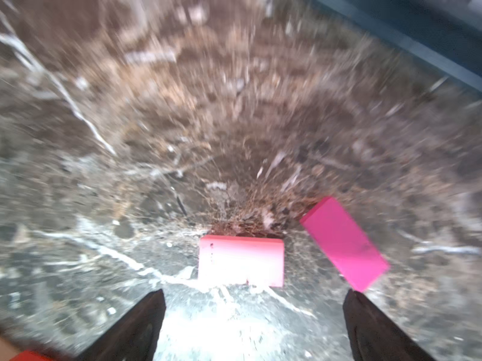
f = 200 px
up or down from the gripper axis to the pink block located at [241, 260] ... down
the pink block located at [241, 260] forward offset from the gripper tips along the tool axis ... 1.7 in
